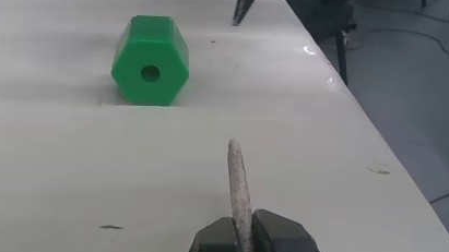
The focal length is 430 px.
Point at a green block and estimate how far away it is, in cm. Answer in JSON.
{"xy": [152, 58], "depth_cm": 16.7}
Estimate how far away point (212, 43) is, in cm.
24.2
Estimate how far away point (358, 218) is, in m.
0.14
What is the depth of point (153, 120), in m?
0.17
